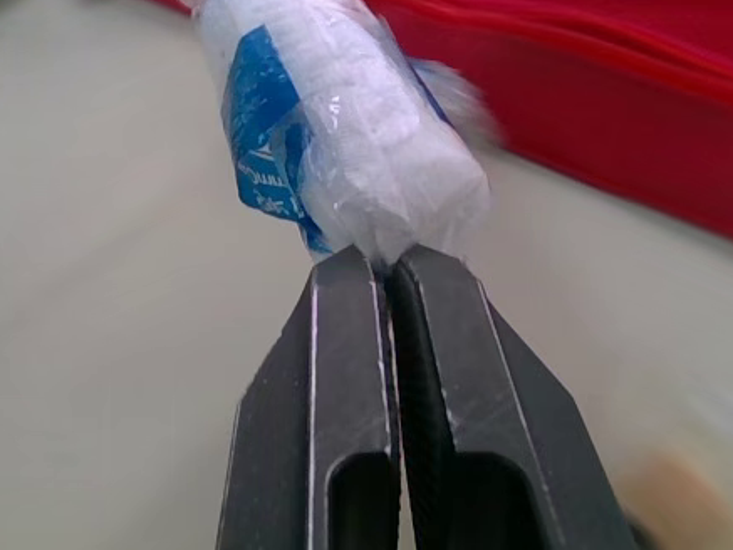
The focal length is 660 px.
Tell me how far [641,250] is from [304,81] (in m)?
0.107

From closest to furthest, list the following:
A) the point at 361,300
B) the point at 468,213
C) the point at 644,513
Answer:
the point at 361,300, the point at 468,213, the point at 644,513

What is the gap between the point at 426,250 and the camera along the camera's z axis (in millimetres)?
93

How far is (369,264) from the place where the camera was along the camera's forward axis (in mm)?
97

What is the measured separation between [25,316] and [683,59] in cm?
20.9

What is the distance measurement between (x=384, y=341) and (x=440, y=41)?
0.559 feet

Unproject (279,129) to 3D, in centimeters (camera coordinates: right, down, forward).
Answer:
(-1.6, -2.6, 11.5)

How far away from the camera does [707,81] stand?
0.606 feet

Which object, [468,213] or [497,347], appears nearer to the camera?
[497,347]

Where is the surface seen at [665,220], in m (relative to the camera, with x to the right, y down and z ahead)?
(0.080, -0.015, 0.181)

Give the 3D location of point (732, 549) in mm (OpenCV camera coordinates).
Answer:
(70, 53, 134)

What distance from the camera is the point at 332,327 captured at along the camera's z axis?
0.239 ft

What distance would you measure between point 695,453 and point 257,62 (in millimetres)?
121

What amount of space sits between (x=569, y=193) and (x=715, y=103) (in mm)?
45

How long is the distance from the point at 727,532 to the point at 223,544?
0.118 metres

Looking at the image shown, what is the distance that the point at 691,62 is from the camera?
19.0 cm

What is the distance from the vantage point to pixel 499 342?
7.2 cm

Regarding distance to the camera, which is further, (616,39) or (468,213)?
(616,39)

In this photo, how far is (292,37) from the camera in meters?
0.122

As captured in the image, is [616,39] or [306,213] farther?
[616,39]

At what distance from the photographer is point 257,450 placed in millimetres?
62

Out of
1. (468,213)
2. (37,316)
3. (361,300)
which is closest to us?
(361,300)

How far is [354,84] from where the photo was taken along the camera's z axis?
0.115 metres
